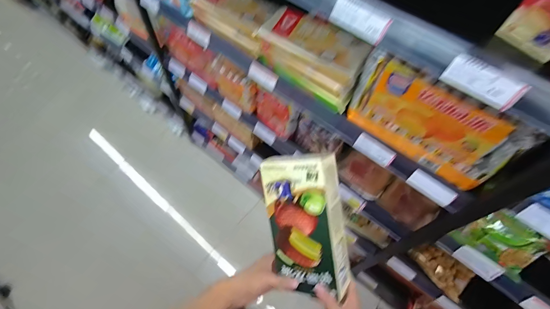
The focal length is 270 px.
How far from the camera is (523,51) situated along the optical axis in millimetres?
425

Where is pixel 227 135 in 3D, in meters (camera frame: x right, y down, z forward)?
(-0.229, -0.090, 1.310)

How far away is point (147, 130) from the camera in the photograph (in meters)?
2.06

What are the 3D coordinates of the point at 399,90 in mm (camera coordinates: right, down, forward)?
(249, -127, 539)

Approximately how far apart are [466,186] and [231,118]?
2.960ft

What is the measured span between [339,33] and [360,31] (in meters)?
0.20

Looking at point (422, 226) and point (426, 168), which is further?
point (422, 226)

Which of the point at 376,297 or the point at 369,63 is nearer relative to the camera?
the point at 369,63

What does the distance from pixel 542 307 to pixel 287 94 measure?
81.6 centimetres

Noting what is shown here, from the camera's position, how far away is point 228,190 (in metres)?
1.60

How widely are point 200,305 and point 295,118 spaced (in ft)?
1.99

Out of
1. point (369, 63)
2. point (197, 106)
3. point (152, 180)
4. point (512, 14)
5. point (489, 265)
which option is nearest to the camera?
point (512, 14)

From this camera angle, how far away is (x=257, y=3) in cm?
78.9

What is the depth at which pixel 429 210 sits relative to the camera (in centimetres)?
72.2

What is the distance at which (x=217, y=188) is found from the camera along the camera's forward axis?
1.61 m

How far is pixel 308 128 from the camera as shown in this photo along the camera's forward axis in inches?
33.83

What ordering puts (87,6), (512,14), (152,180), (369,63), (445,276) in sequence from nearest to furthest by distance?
(512,14) < (369,63) < (445,276) < (87,6) < (152,180)

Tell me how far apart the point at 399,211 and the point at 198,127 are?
4.142 feet

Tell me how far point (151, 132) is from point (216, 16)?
149.1cm

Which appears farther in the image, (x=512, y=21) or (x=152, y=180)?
(x=152, y=180)

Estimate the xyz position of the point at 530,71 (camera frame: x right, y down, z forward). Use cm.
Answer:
(40.4, -13.1, 43.0)

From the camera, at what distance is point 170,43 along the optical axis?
1.11 m

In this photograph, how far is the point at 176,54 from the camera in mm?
1080
